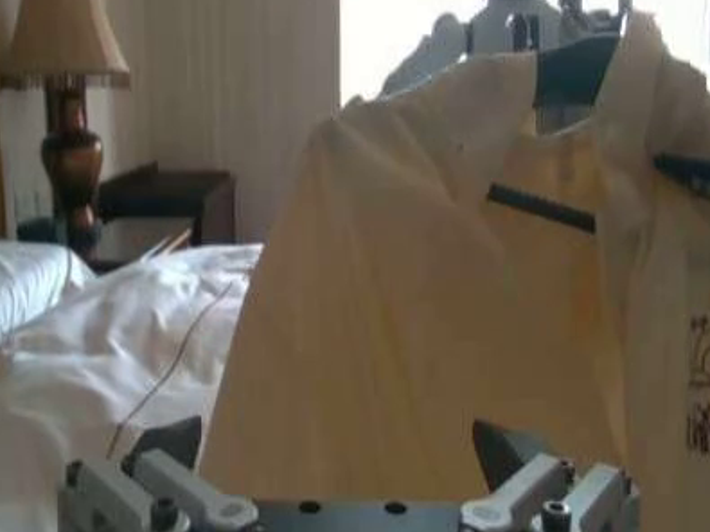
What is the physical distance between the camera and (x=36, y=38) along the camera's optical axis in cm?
182.1

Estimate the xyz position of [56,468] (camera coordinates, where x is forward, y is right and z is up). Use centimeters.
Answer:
(67.7, -35.8, -18.2)

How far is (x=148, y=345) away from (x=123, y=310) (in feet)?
0.48

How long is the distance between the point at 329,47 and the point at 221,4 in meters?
0.65

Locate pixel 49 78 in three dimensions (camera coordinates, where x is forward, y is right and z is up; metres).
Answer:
(1.871, -1.029, 0.475)

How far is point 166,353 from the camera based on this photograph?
94.7cm

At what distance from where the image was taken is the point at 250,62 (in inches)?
130.39

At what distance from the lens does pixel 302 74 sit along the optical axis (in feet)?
10.94

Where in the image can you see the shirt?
(484, 326)

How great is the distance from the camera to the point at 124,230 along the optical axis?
2.18 metres

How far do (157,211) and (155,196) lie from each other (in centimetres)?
8.3

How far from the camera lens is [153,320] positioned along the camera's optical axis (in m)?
1.03

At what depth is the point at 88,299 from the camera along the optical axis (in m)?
1.14

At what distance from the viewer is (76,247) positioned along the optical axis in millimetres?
1964

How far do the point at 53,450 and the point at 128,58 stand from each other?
265.4 cm

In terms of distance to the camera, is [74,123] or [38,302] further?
[74,123]

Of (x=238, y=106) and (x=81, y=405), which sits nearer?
(x=81, y=405)

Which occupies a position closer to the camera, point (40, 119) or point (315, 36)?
point (40, 119)
